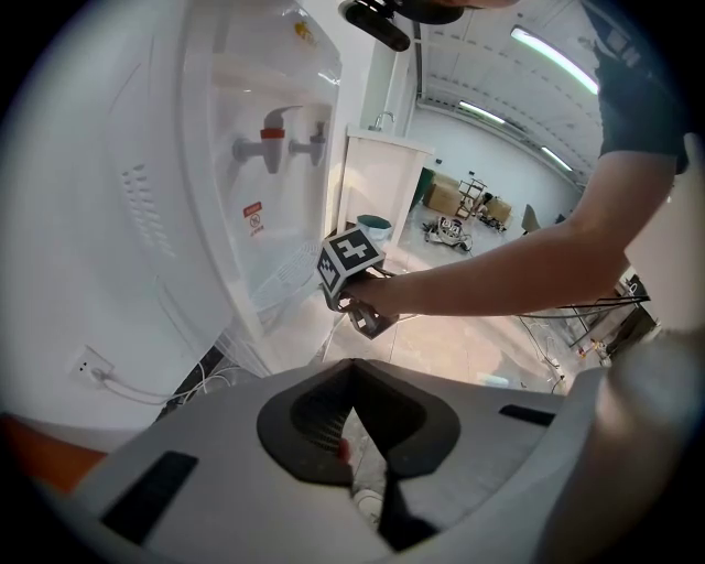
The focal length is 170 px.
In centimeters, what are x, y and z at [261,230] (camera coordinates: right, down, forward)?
(-12.9, -7.1, 22.6)

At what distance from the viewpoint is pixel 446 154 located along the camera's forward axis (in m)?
3.792

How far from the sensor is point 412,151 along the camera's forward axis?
783 mm

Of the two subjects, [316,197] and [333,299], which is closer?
[333,299]

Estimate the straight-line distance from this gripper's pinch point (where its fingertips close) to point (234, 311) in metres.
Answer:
0.168

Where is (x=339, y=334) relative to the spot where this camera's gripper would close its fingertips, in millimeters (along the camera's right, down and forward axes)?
(-48, 196, 613)

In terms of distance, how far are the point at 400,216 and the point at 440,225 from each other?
0.953m

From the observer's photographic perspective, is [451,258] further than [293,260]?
Yes

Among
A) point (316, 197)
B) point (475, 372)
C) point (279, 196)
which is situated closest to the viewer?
point (279, 196)

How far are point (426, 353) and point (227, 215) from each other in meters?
0.866

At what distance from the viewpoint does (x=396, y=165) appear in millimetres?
869

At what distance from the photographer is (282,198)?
0.247 meters

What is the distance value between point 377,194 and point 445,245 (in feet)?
3.762

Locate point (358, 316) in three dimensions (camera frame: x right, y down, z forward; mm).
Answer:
(17, 65, 279)

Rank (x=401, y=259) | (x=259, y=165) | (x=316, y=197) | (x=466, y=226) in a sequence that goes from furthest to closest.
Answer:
1. (x=466, y=226)
2. (x=401, y=259)
3. (x=316, y=197)
4. (x=259, y=165)

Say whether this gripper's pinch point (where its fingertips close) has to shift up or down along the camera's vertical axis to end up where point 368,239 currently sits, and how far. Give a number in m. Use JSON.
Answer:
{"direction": "up", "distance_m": 0.109}

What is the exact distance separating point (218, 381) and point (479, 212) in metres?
5.461

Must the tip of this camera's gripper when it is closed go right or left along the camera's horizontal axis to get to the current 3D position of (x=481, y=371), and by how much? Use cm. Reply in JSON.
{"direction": "right", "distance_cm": 67.6}

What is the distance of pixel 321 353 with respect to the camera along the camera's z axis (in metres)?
0.641

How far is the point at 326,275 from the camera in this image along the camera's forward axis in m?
0.248

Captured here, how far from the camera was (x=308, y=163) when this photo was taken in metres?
0.270

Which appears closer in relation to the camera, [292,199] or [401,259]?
[292,199]

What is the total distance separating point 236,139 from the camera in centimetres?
12.6

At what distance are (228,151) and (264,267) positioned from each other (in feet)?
0.583

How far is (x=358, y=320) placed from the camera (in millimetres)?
282

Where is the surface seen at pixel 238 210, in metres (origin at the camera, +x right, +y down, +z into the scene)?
(-0.134, -0.083, 0.173)

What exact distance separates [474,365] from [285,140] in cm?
110.0
